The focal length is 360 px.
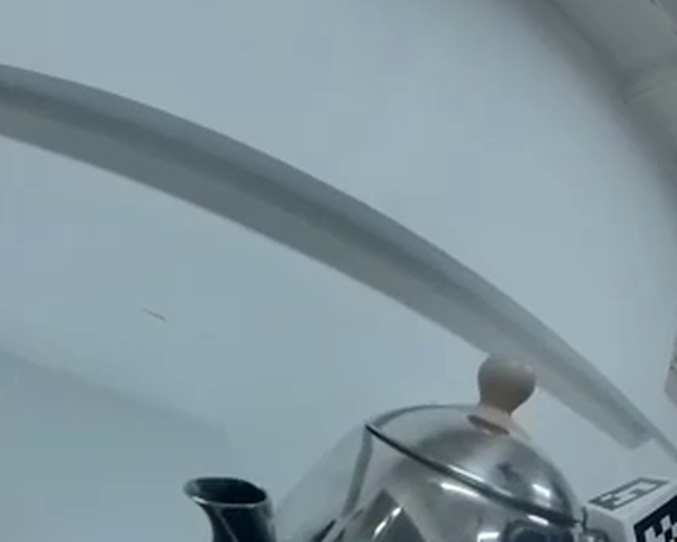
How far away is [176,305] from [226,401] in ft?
1.041

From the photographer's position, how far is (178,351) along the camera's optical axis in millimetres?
929

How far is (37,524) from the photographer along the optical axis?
0.700 ft

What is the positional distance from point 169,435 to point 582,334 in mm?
1538

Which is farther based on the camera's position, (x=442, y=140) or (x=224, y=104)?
(x=442, y=140)

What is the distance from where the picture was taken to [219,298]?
39.12 inches

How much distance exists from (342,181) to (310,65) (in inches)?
14.16

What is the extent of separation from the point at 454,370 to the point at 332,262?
1.929ft

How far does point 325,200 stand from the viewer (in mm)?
1089

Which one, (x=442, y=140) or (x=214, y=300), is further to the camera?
(x=442, y=140)

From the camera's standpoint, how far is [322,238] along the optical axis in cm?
113.4

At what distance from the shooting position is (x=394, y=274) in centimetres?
121.2

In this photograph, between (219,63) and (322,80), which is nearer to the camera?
(219,63)

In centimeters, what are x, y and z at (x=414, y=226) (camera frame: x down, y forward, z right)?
(-13.0, 109.1, 21.6)

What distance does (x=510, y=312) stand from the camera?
130.7cm

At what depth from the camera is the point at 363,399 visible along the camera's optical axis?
112.6cm

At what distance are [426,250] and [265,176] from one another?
20.55 inches

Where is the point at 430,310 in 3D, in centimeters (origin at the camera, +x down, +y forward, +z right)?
(12.6, 125.3, 31.5)

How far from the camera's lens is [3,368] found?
1.851 feet

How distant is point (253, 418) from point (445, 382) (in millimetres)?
689

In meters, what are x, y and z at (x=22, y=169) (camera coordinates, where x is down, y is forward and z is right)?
(-0.359, 0.825, -0.867)
